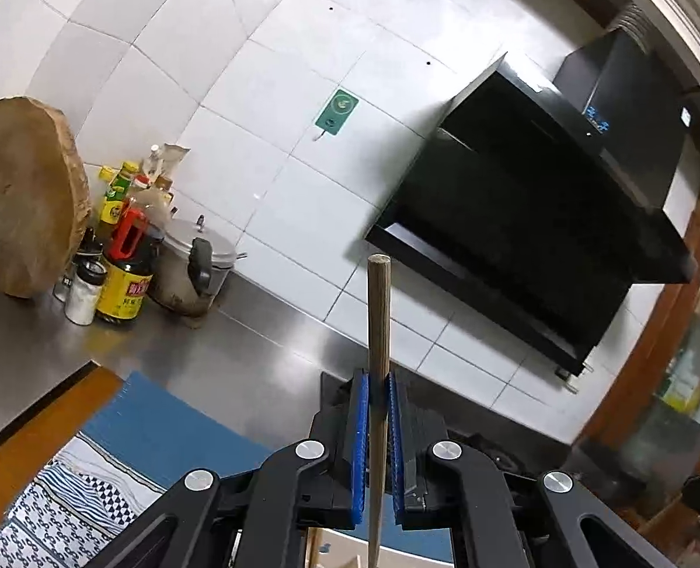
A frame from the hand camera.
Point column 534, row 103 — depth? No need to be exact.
Approximately 25 inches
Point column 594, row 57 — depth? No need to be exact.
Approximately 28 inches
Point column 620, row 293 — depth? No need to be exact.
Approximately 40 inches
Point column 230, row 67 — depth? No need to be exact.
Approximately 35 inches
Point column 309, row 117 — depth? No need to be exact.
Approximately 37 inches
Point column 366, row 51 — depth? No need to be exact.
Approximately 36 inches
